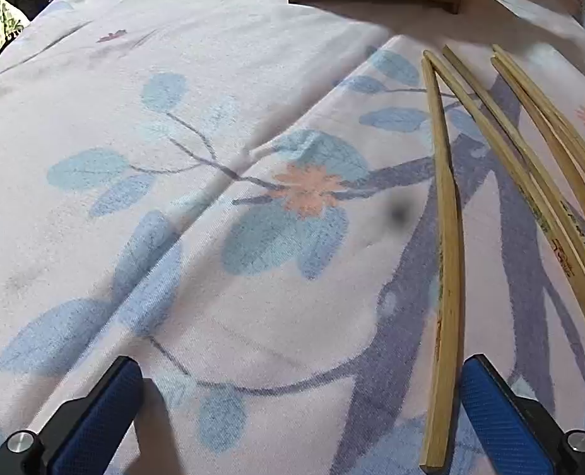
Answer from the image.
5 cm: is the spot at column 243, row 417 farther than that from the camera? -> yep
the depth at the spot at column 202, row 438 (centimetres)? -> 10.2 cm
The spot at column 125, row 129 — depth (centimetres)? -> 17.9 cm
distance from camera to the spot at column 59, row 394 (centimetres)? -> 10.7 cm
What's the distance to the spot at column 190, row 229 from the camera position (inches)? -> 5.7 in
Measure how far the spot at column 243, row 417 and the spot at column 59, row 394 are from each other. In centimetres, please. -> 6.5 cm
